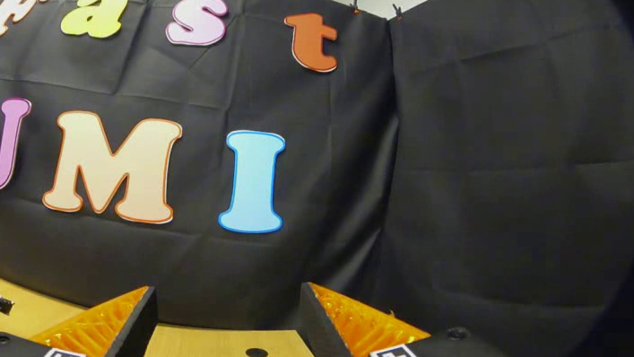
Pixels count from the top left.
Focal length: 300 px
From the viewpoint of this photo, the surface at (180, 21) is 71.0 cm away.
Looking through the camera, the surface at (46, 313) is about 41.2 cm away.
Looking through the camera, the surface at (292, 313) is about 82.8 cm away.
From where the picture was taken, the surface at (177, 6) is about 70.6 cm away.
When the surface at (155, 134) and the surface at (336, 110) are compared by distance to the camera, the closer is the surface at (155, 134).
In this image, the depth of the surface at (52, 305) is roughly 45.8 cm.
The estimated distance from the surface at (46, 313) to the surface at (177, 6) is 114.6 cm.
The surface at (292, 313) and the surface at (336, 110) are 75.0 cm apart.
